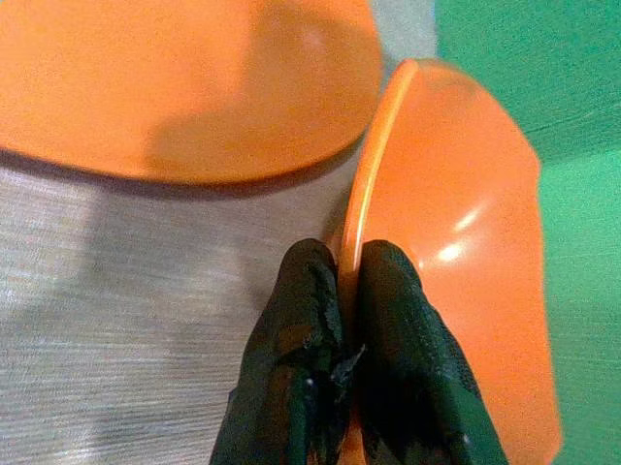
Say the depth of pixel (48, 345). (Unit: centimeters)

Estimated at 10.0 cm.

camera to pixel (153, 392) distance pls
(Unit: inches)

I'd estimate 4.5 in.

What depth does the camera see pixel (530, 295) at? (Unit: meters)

Close to 0.202 m.

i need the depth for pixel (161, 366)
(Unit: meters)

Looks like 0.118 m.

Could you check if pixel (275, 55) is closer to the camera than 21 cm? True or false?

True.

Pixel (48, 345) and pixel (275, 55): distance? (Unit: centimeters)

Around 12.5 cm.

